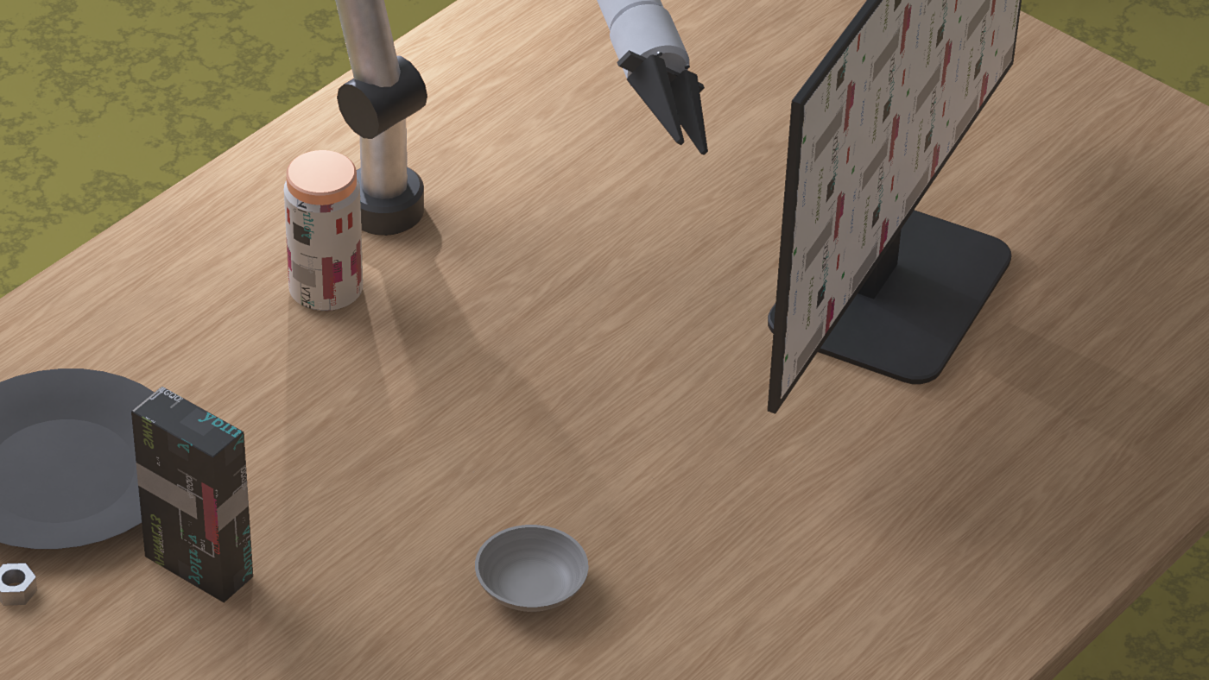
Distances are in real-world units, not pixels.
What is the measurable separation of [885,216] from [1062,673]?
2.947 feet

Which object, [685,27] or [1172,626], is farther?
[1172,626]

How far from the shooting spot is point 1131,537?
2978 millimetres

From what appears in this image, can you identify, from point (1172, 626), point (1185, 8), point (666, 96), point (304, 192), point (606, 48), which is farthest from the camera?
point (1185, 8)

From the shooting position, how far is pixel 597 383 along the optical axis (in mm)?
3104

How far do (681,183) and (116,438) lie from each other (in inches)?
24.62

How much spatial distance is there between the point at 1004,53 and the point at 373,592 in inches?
33.32

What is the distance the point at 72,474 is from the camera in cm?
299.7

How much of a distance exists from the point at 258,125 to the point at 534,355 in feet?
4.671

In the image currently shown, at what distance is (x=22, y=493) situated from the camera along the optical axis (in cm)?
297.8

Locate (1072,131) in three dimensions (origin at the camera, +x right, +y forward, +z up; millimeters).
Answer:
(461, 3386, 205)

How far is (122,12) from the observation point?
4.637m

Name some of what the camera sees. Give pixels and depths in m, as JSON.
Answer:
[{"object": "plate", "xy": [67, 457], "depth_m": 3.012}, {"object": "nut", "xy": [20, 590], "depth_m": 2.876}]

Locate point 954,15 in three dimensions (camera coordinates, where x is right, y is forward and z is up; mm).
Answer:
(313, 3075, 290)

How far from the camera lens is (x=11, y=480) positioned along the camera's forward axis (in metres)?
2.990

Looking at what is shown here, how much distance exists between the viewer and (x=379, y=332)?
3.147 metres

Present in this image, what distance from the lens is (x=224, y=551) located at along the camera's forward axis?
285.8 cm

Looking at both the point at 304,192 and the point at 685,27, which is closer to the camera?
the point at 304,192
